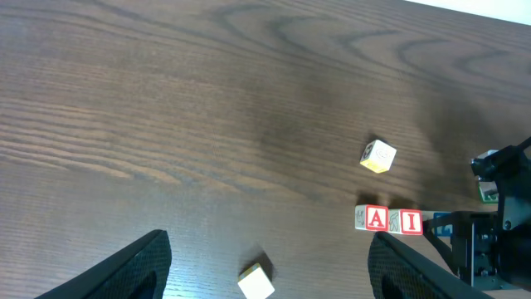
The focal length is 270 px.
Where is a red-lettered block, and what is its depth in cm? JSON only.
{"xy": [371, 220], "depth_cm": 32.5}
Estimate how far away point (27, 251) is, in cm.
29.8
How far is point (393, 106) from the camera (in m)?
0.402
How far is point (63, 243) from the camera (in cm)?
30.5
